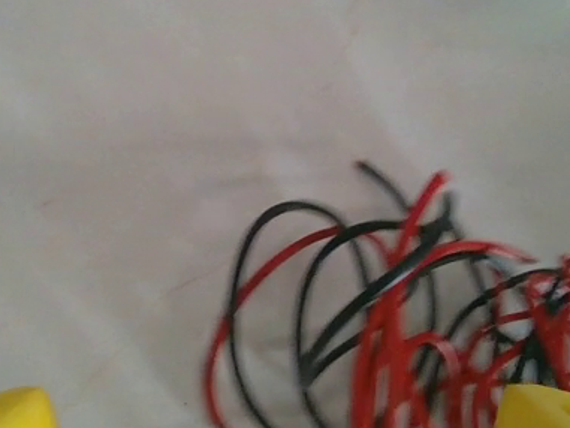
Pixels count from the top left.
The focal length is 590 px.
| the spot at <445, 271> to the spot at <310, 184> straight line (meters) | 0.065 |
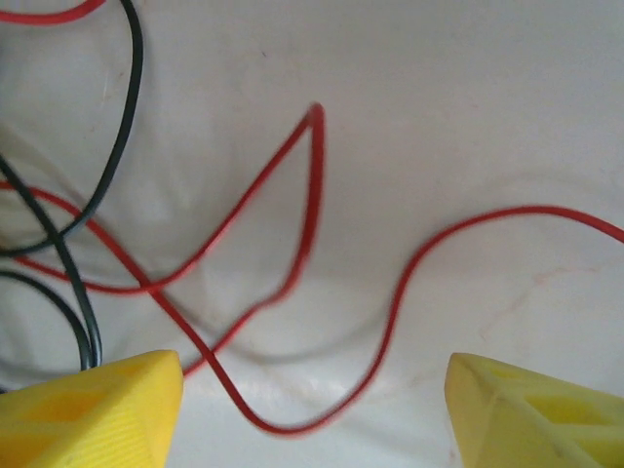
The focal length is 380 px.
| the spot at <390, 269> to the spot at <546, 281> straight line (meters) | 0.058 |
